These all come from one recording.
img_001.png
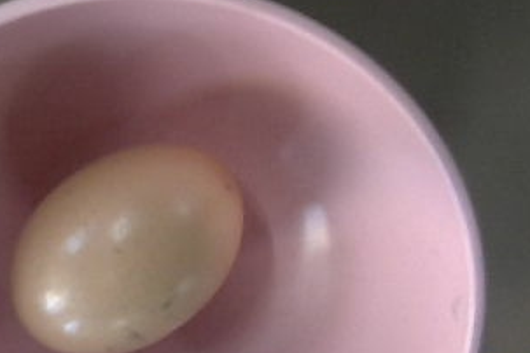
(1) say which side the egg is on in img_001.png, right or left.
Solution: Left
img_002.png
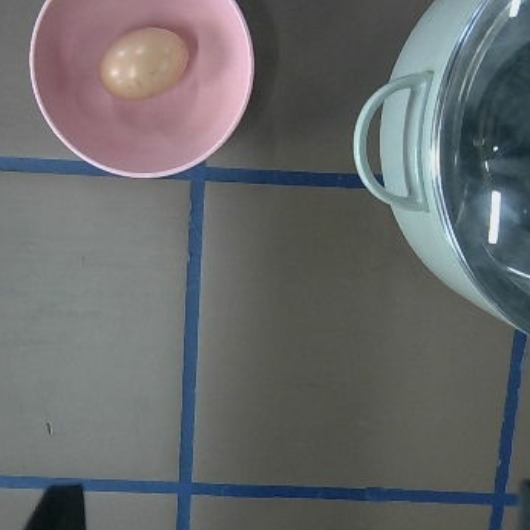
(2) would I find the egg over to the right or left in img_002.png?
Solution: Left
